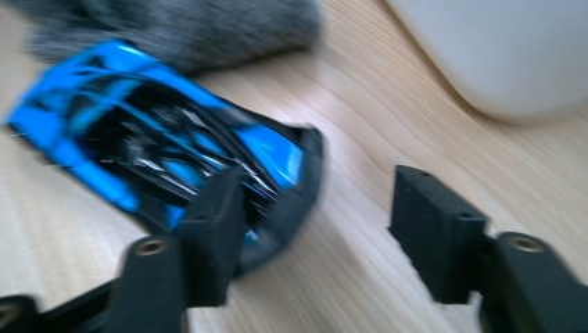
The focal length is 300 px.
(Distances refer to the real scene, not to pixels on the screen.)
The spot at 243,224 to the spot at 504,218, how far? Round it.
12 centimeters

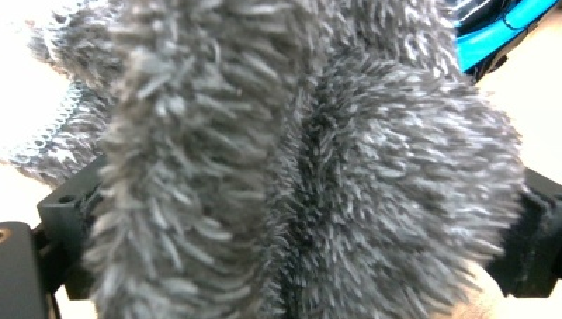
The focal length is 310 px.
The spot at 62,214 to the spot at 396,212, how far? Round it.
7 centimeters

